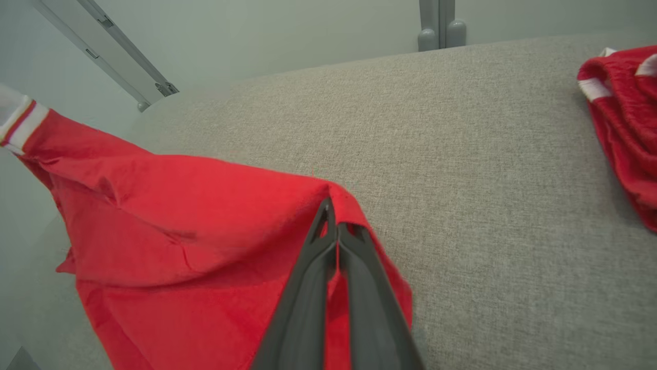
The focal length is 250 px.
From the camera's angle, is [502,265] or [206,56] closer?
[502,265]

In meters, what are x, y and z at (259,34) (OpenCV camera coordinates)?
(-0.179, -0.389, 0.655)

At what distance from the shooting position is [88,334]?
0.742ft

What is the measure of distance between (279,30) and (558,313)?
71.9cm

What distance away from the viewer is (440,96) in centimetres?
23.1

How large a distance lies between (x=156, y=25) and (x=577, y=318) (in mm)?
1012

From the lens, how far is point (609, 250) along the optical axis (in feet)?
0.417

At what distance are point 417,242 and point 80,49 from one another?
1.046 m

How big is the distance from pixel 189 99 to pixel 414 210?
1.361 feet

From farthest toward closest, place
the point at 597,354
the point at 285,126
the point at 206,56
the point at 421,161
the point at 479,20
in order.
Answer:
the point at 206,56
the point at 479,20
the point at 285,126
the point at 421,161
the point at 597,354

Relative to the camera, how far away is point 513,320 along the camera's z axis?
0.413 feet

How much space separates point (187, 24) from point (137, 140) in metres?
0.468

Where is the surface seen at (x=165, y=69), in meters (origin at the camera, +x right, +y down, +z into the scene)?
(-0.566, -0.396, 0.864)

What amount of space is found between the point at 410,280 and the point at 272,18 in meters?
0.678

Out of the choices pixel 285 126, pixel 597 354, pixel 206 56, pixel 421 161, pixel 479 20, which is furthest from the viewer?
pixel 206 56

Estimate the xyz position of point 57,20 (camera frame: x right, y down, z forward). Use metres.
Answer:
(-0.754, -0.453, 0.649)

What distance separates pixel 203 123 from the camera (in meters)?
0.352

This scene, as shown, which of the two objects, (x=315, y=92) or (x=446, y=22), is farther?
(x=446, y=22)

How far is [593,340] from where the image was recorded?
111 mm

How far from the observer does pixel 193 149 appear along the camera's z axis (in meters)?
0.318

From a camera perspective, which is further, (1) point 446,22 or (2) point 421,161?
(1) point 446,22

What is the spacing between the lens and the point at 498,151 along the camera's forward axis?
0.179 metres

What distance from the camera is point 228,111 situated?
0.347 meters
